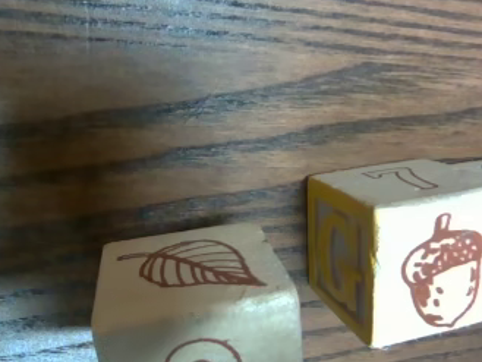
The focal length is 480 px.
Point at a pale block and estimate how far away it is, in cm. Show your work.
Pixel: (198, 305)
Edges: (99, 361), (300, 324)
Size in the image = sqrt((300 - 99)^2 + (361 - 324)^2) = 204 px
Real size ≈ 3.2 cm
Depth = focal length * real size / size in the image = 480 * 3.2 / 204 = 7.5 cm
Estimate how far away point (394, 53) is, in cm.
10.7
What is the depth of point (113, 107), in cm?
9.7
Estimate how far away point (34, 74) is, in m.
0.092
